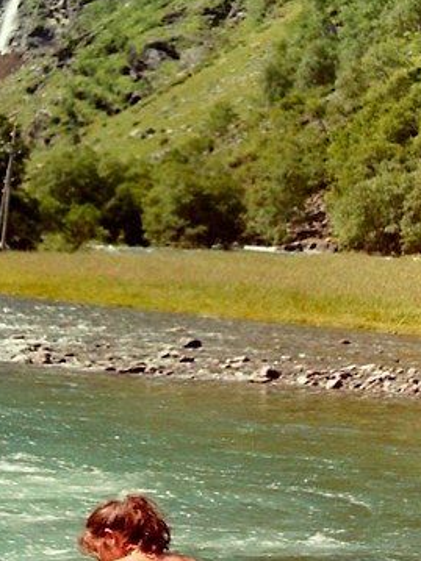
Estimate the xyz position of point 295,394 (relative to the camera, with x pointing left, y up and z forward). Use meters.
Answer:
(-2.04, -2.76, 26.52)

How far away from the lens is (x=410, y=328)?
4055 cm

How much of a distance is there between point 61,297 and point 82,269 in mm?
11830

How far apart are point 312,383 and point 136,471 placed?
1077cm

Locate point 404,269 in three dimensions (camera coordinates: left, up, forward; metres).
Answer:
(-12.36, 0.73, 69.36)

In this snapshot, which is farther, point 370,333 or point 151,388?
point 370,333

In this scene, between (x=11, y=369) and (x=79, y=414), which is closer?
(x=79, y=414)

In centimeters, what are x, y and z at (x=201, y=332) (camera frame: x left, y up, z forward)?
(35, -185, 3900)

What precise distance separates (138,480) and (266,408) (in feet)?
24.3

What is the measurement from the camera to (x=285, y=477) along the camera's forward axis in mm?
17984

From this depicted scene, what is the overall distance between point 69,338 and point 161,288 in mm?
18328

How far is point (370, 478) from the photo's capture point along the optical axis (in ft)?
58.8

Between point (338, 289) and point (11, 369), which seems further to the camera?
point (338, 289)

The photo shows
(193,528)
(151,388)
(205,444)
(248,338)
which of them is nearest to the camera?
(193,528)

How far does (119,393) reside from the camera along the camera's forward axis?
2585 cm

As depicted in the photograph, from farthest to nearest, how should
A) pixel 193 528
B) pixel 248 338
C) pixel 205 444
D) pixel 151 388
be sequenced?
pixel 248 338 → pixel 151 388 → pixel 205 444 → pixel 193 528

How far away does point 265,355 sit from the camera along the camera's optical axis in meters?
32.6

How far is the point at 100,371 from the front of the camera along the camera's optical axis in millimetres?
29244

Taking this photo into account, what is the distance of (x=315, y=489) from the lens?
17159mm

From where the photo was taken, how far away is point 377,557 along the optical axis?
1381cm

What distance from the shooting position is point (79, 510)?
51.6 feet

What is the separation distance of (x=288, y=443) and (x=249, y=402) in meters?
4.56

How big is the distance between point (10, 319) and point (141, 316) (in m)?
5.62
